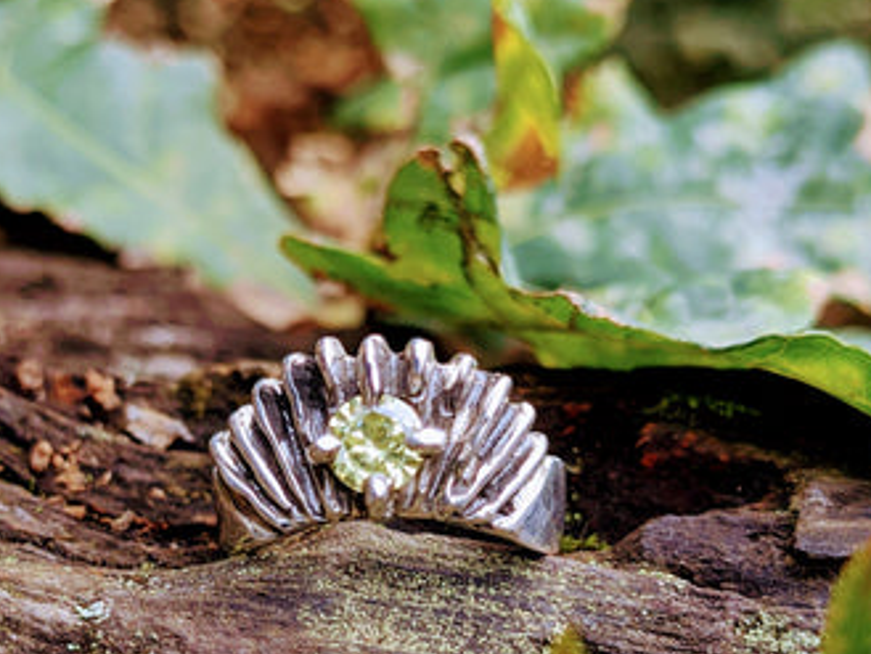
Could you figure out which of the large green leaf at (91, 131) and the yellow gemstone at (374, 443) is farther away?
large green leaf
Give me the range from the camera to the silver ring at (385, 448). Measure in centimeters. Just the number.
11.5
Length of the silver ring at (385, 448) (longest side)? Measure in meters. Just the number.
0.020
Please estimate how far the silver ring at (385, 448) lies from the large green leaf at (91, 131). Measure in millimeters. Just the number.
54
